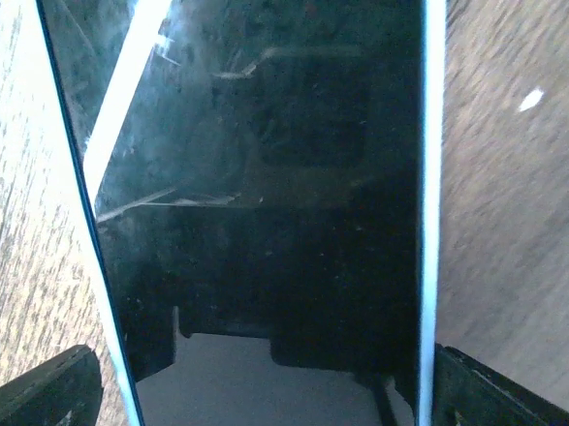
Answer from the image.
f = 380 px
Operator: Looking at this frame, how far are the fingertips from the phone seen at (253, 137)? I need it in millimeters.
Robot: roughly 56 millimeters
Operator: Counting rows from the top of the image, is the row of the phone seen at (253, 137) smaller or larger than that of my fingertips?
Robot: smaller
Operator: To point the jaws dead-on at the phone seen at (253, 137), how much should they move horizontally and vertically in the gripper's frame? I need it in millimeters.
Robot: left 3 millimeters; up 55 millimeters
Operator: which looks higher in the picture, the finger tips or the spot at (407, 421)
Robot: the finger tips
